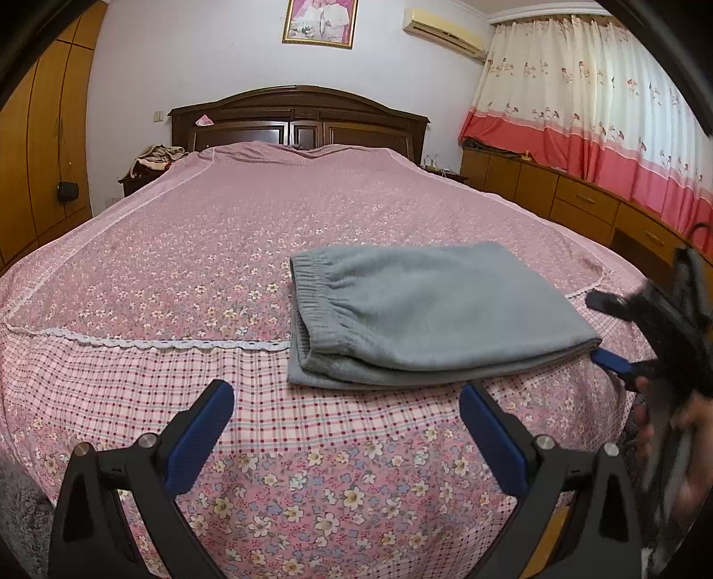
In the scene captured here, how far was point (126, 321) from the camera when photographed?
251 mm

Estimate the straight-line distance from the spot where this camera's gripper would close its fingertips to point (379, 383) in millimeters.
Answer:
99

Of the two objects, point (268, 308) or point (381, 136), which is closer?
point (268, 308)

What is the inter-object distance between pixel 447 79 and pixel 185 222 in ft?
10.967

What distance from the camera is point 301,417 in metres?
0.206

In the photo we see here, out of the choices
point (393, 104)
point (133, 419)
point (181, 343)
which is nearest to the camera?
point (133, 419)

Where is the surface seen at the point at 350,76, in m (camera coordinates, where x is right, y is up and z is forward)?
(0.042, 2.287, 2.036)

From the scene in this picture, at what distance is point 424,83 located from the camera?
220.8 cm

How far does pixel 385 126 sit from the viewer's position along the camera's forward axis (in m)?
2.330

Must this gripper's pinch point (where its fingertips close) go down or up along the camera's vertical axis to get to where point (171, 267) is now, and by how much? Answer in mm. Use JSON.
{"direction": "up", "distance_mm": 92}

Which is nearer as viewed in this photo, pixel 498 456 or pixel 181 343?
pixel 498 456

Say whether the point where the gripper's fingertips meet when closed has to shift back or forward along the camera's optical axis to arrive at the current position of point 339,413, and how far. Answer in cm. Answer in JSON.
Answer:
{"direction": "forward", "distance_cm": 8.3}

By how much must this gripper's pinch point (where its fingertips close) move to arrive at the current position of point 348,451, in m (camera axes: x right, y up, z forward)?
(0.002, -0.075, 0.057)

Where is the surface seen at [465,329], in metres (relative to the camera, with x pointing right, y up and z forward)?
(0.120, -0.023, 0.259)

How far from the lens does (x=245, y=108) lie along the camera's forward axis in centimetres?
192.2

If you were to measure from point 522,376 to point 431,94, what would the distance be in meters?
3.273

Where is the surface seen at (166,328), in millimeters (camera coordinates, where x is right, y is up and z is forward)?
(-198, -24, 256)

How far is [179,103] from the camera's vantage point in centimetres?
172.5

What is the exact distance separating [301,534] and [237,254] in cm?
37.7

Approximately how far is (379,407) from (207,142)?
264.6 cm

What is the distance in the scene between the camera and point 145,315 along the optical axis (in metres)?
0.263

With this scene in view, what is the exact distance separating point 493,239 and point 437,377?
0.425 meters

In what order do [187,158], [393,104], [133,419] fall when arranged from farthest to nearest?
1. [393,104]
2. [187,158]
3. [133,419]

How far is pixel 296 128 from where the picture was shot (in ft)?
6.908

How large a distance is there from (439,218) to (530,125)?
2.673m

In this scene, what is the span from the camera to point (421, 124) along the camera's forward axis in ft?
7.935

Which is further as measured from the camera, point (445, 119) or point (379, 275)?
point (445, 119)
